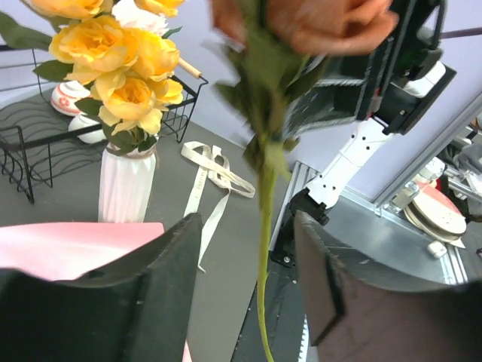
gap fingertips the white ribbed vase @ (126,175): 0.343 m
